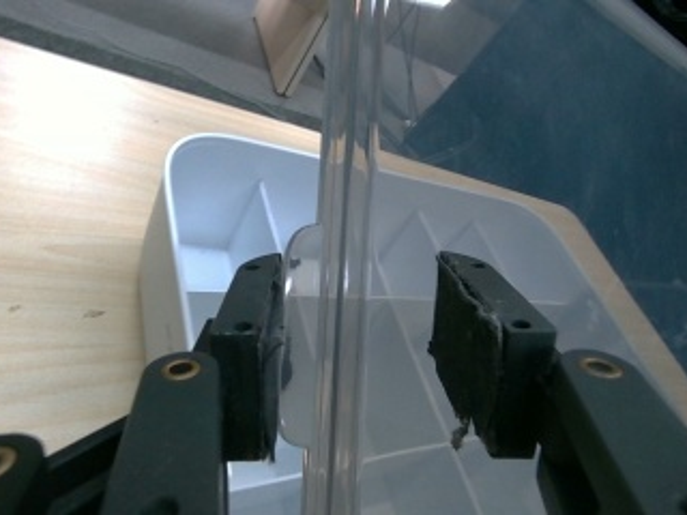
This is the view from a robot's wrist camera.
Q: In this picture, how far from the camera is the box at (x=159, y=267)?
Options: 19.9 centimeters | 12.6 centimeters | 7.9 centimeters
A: 19.9 centimeters
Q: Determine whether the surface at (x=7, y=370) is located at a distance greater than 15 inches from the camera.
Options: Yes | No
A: No
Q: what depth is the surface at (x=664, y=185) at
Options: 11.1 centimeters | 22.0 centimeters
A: 22.0 centimeters
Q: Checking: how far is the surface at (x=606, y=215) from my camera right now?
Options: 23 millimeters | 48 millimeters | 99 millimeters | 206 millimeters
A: 206 millimeters
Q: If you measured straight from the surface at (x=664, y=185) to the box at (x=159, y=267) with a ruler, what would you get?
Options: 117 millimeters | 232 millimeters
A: 232 millimeters
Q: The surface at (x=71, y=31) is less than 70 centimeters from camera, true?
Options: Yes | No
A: No
